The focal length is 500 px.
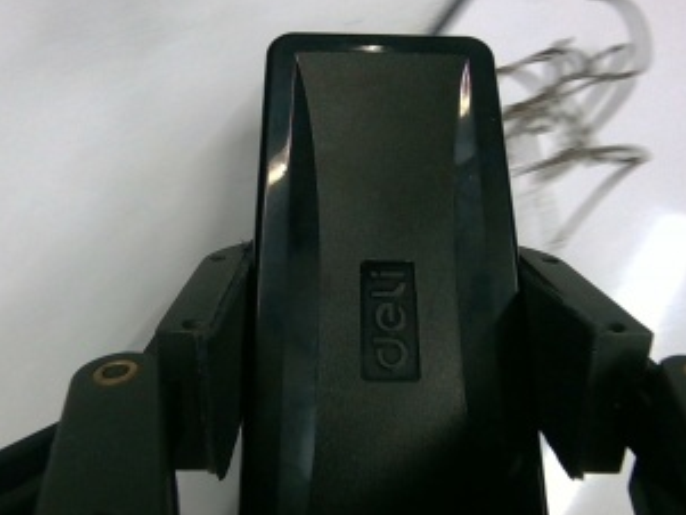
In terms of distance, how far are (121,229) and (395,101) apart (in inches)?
3.14

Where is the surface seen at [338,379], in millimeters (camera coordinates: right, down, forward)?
(-1, 18, 74)

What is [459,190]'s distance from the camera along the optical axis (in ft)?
0.279

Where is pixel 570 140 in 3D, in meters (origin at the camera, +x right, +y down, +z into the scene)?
(0.061, -0.032, 0.133)

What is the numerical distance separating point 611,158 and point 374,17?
3.14 inches

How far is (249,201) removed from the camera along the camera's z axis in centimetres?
13.0

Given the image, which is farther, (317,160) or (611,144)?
(611,144)

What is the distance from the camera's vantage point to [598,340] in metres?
0.063

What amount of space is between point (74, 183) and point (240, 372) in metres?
0.088

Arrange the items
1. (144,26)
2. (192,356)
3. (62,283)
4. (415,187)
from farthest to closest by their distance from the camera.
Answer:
1. (144,26)
2. (62,283)
3. (415,187)
4. (192,356)

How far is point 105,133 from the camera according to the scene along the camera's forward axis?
0.136 metres

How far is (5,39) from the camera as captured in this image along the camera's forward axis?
146mm

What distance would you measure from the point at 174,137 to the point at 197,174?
0.044 ft

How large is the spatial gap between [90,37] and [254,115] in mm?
58

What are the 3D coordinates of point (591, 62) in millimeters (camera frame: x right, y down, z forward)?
(71, -56, 141)

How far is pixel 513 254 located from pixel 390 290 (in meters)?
0.022

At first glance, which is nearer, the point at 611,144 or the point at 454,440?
the point at 454,440

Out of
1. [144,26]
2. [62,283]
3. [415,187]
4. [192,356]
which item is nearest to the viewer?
[192,356]

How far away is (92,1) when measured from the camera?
151 millimetres

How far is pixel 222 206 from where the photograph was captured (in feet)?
0.425

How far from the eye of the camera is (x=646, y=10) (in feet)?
0.485

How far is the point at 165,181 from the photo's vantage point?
132mm

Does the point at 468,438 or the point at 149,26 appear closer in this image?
the point at 468,438
